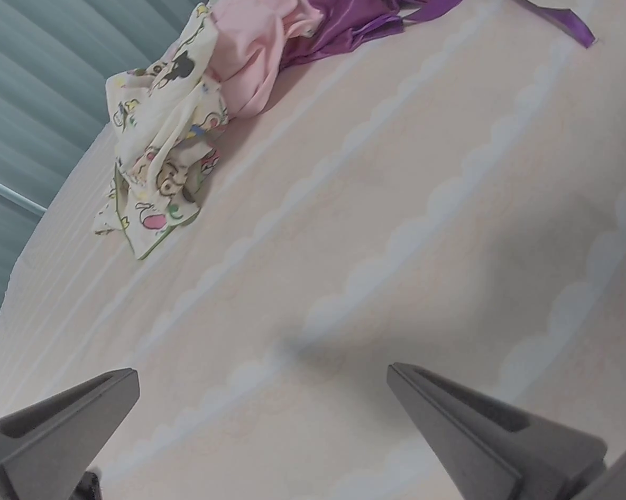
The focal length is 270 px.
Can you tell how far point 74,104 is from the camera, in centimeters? 90.7
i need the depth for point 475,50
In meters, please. 0.162
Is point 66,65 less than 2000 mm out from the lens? Yes
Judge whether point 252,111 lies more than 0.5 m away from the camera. No
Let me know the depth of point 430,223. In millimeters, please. 136
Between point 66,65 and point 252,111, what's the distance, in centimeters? 138.3
